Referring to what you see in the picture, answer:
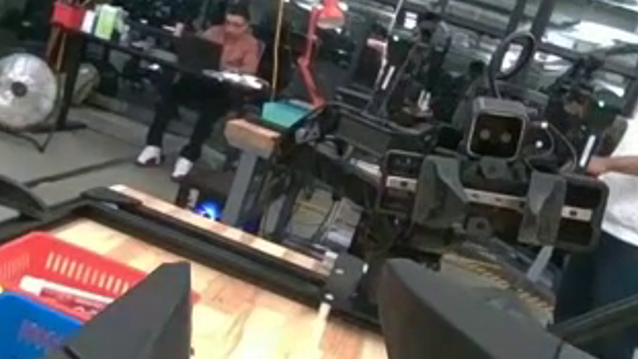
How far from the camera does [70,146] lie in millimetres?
4393

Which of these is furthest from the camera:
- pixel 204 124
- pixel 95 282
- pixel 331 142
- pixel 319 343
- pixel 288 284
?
pixel 204 124

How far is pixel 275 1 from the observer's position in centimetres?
408.8

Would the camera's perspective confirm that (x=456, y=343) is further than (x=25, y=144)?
No

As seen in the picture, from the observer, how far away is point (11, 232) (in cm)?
62.1

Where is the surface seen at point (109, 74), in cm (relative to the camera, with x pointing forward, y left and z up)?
(450.1, 146.6, 73.1)

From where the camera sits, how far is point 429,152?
69.6 centimetres

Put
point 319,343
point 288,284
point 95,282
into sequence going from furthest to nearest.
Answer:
1. point 288,284
2. point 319,343
3. point 95,282

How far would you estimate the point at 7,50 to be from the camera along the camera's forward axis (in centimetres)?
424.5

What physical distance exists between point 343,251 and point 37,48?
3.949 meters

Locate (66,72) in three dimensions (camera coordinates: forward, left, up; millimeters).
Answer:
(4201, 1663, 703)

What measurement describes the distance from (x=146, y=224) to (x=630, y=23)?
3748 mm

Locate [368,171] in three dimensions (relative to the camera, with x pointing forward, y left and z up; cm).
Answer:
(83.8, -5.8, 1.0)

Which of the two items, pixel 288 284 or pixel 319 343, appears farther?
pixel 288 284

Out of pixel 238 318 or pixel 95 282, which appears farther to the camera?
pixel 238 318

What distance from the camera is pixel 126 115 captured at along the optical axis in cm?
456.4

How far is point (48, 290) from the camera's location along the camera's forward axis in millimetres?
494

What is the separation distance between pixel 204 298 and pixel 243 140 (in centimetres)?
132.3

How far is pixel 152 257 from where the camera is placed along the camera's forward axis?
74.0cm

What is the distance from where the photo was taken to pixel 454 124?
688 mm

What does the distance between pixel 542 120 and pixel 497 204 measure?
87 mm

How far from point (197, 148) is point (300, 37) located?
922 mm

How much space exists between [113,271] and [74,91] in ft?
13.773
